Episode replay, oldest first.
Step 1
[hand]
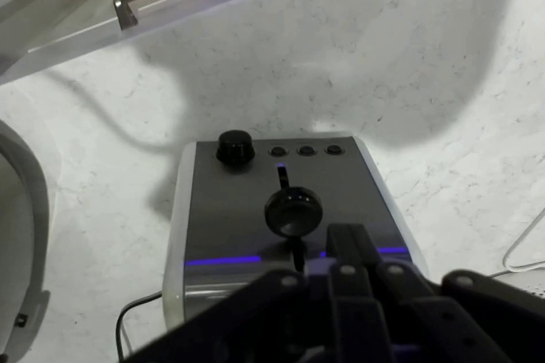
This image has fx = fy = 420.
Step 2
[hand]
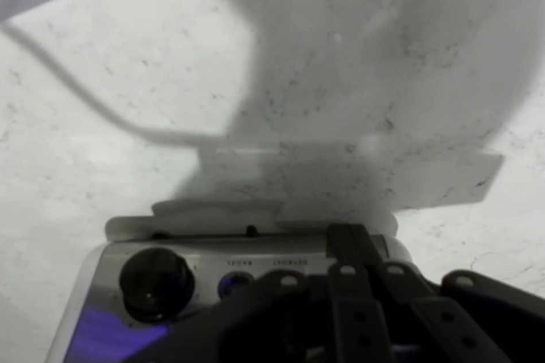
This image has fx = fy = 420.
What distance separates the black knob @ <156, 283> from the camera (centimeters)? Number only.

16.2

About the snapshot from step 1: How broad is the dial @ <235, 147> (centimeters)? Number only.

2.7

